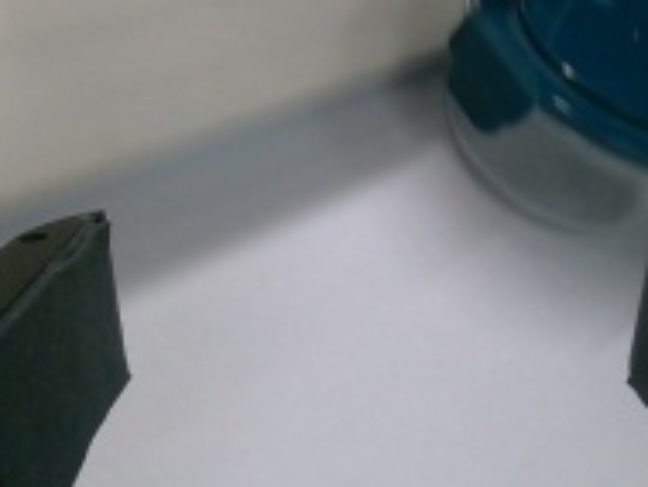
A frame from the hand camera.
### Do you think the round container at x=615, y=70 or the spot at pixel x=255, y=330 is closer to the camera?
The spot at pixel x=255, y=330

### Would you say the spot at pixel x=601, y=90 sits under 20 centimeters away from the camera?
Nope

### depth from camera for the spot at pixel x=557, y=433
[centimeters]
Approximately 27.4 centimeters

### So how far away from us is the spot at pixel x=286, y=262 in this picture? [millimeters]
Approximately 283 millimeters

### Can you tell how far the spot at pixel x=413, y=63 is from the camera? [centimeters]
Approximately 36.0 centimeters

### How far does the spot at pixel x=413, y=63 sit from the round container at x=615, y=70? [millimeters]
Approximately 96 millimeters

